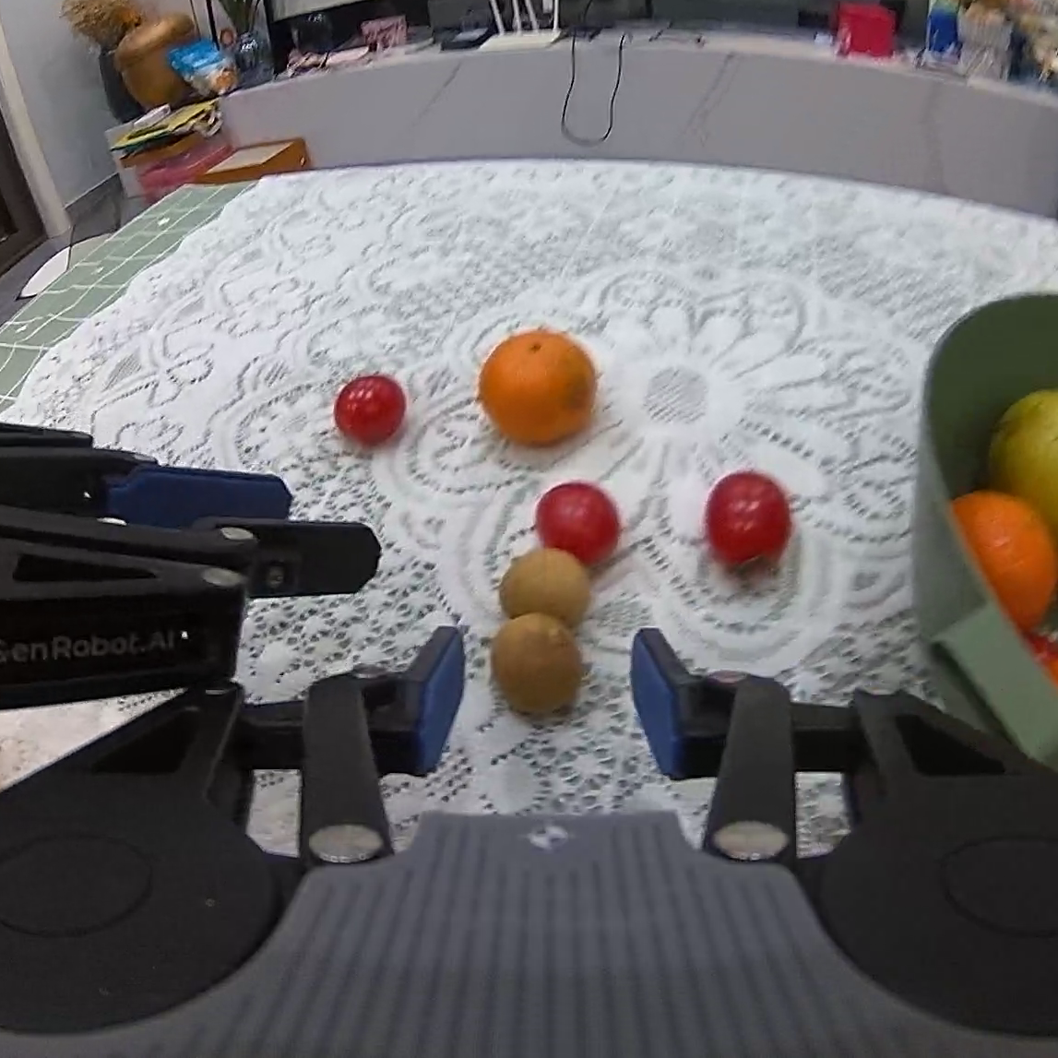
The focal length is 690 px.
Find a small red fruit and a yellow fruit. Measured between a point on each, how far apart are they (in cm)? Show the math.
Small red fruit: pixel (373, 402), depth ≈ 28.5 cm
Yellow fruit: pixel (537, 664), depth ≈ 19.1 cm
Difference in the image plane ≈ 11.0 cm
Depth difference = 28.5 - 19.1 = 9.4 cm
Straight-line distance = √(difference in the image plane² + depth difference²) = √(11.0² + 9.4²) = 14.5 cm
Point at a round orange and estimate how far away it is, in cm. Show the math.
Location: (537, 386)
Opposite edges: (487, 413), (590, 361)
Size in pixels = √((590 - 487)² + (413 - 361)²) = 115 px
True size ≈ 4.5 cm
Distance from the camera = focal length · true size / size in pixels = 690 · 4.5 / 115 = 27.0 cm
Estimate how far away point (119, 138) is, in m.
1.89
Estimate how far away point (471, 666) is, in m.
0.21
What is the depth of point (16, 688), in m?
0.08
